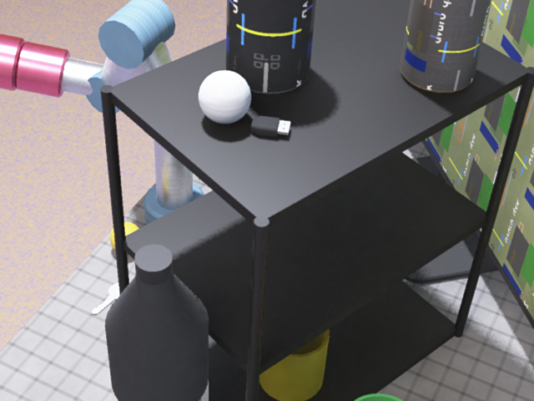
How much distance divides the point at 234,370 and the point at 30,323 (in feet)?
0.811

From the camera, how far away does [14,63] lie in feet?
4.142

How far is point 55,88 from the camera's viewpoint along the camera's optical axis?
4.198 ft

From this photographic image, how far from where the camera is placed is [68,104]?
114.78 inches

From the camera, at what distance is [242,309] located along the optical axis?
0.876 metres

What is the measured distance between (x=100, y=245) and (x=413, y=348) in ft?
1.340

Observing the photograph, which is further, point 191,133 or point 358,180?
point 358,180

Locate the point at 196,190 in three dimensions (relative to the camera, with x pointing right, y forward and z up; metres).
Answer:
(-0.091, 1.225, 0.012)

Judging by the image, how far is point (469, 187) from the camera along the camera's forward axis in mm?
1136

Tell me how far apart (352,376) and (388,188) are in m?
0.214

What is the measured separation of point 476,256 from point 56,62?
615 millimetres

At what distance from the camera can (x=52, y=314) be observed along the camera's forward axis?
1.110 metres

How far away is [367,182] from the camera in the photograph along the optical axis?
1013 millimetres

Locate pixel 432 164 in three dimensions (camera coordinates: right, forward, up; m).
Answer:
(0.230, 1.322, 0.049)

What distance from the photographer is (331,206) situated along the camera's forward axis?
98.3 centimetres

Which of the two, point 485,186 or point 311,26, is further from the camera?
point 485,186

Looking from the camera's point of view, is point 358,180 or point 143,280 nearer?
point 143,280
